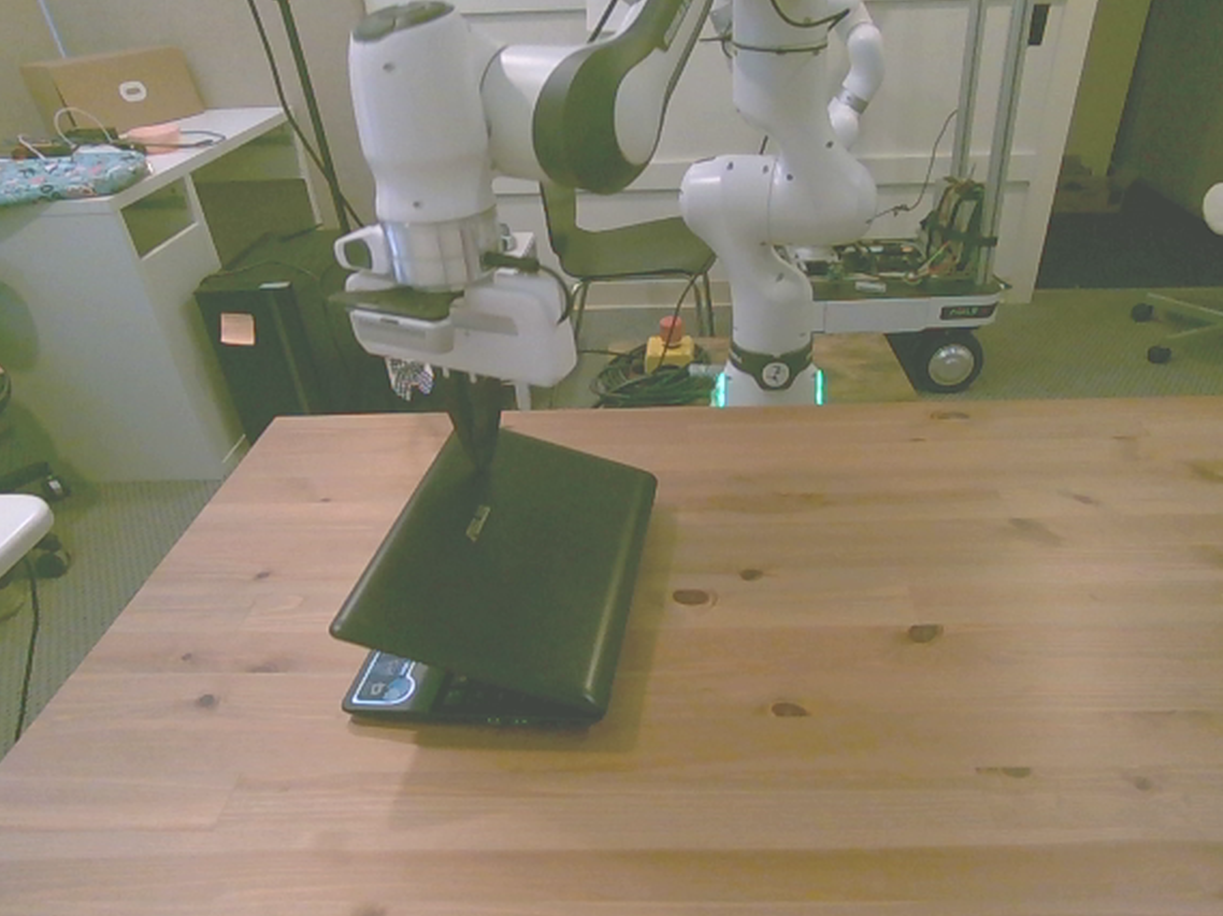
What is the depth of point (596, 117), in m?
0.57
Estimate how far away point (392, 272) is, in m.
0.62
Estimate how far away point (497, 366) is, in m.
0.65
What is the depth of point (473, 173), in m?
0.59
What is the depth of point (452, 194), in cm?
58.5
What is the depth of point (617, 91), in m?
0.57
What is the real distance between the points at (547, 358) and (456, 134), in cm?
16.3
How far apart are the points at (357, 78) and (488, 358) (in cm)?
20.7
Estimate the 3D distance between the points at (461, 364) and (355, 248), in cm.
11.5
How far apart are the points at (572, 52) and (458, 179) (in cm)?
11.7
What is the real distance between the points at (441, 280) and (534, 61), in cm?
16.5
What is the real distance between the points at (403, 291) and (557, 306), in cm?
13.2
